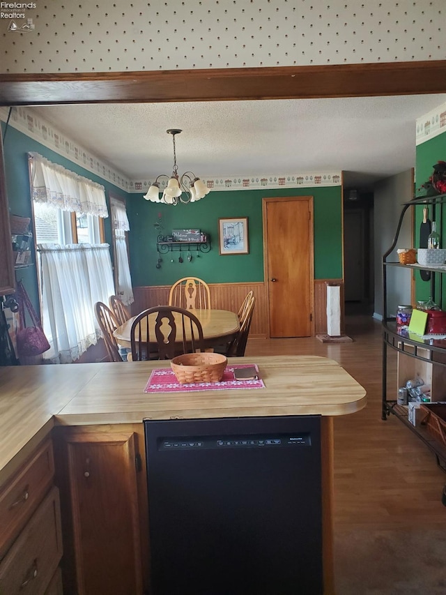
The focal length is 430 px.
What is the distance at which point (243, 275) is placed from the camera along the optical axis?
6.32 metres

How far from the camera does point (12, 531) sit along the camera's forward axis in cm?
111

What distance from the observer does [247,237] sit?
20.5 feet

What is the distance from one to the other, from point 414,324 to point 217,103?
200 cm

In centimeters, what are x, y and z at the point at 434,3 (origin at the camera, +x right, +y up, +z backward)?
(71, 99, -145)

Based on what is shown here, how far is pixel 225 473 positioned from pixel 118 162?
14.3 feet

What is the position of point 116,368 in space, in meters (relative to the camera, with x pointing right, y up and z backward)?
(-0.47, -0.31, -1.89)

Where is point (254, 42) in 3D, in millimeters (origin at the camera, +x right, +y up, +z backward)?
(107, 861, -1459)

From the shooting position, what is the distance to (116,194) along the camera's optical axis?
212 inches

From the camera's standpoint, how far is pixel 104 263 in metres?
4.57

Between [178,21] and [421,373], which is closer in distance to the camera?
[178,21]

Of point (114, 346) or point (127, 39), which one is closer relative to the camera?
point (127, 39)

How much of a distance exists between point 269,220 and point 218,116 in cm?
297

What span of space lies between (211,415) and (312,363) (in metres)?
0.64

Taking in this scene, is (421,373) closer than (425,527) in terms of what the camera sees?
No

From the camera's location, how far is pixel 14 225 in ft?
8.29

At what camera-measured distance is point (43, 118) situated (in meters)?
3.16

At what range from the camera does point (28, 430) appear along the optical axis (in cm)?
126

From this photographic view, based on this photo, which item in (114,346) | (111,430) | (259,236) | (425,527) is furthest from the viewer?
(259,236)

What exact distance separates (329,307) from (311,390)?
15.2ft

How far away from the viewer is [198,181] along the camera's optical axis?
3730 mm

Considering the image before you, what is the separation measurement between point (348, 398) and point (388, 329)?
1.63m

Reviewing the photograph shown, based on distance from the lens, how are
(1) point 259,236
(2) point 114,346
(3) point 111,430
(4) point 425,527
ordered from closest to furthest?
(3) point 111,430
(4) point 425,527
(2) point 114,346
(1) point 259,236
